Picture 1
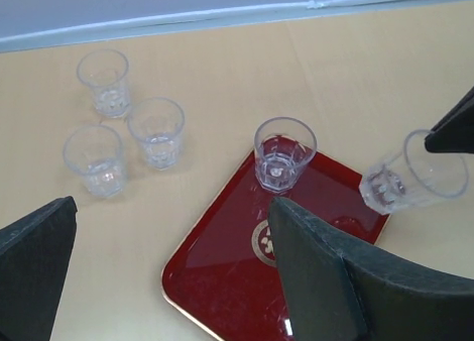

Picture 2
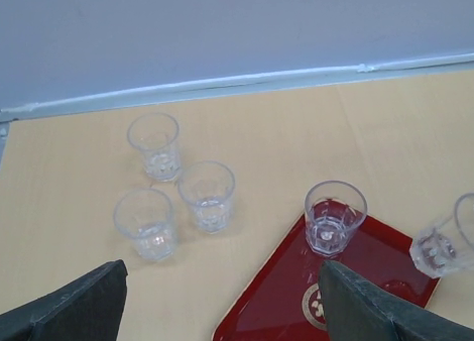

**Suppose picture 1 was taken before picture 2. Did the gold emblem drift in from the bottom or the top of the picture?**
the top

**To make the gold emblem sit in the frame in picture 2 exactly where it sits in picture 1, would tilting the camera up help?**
no

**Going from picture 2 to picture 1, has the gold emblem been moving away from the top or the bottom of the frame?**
the bottom

